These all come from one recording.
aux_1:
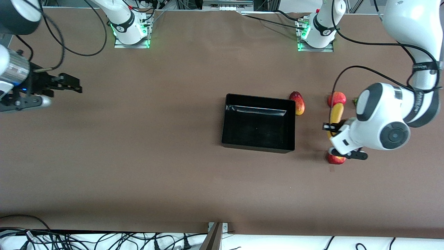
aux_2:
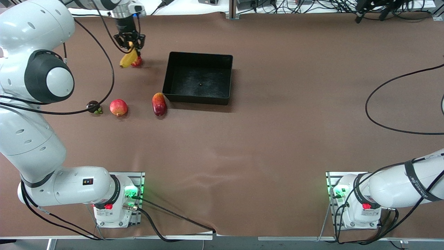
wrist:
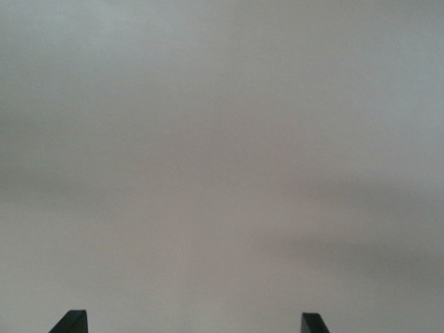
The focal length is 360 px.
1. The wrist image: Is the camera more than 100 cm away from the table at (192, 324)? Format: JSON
{"estimate": false}
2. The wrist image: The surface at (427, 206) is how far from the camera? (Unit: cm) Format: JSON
{"estimate_cm": 52.7}
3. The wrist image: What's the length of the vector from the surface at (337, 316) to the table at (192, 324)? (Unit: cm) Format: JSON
{"estimate_cm": 24.1}
